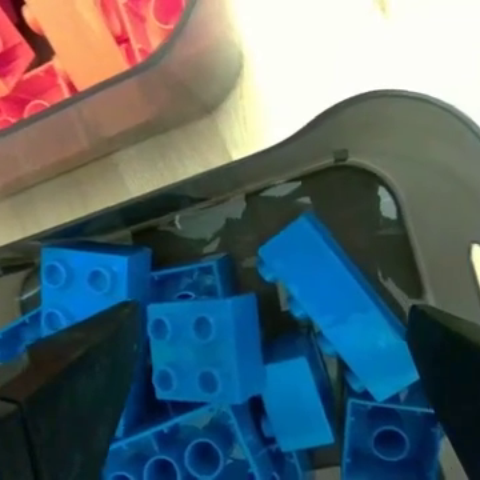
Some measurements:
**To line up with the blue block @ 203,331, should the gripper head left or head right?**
left

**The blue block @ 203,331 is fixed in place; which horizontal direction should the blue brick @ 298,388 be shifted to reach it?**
left

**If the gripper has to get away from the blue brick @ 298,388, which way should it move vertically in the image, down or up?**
up

